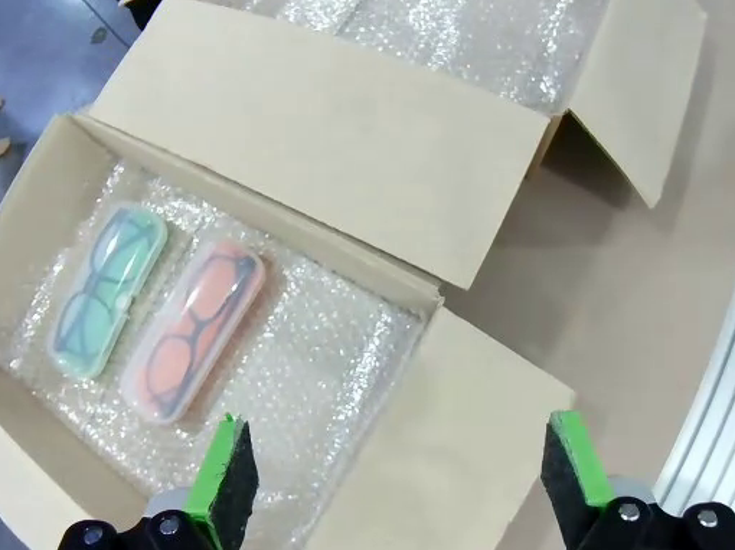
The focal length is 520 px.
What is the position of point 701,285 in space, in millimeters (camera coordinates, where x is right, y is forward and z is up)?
(283, 381, -8)

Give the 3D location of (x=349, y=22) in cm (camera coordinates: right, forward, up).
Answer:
(-1.8, 46.7, 24.5)

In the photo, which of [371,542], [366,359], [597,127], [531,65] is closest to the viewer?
[371,542]

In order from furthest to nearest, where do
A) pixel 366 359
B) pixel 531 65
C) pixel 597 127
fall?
pixel 531 65 > pixel 366 359 > pixel 597 127

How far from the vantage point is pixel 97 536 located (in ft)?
0.294

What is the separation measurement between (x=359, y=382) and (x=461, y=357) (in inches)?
4.62

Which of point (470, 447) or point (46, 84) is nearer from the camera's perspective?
point (470, 447)

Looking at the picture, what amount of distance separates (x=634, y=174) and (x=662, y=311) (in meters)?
0.123

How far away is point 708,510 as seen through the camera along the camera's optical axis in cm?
8.9

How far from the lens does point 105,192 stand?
46.5 cm

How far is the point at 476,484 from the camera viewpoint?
0.937 ft

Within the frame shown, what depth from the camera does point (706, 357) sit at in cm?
36.7

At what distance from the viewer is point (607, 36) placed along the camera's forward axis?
1.060ft

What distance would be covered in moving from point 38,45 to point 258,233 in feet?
7.065

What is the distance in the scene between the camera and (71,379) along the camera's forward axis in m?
0.417

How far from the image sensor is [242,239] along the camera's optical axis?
423 mm

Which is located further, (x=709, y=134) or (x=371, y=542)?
(x=709, y=134)

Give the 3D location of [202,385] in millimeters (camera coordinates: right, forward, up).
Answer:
(-134, 404, -89)

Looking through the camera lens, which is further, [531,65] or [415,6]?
[415,6]

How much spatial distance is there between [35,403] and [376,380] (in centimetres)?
31.9

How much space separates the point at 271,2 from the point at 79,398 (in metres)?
0.431

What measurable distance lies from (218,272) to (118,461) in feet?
0.622

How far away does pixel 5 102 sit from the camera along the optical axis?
1746 mm
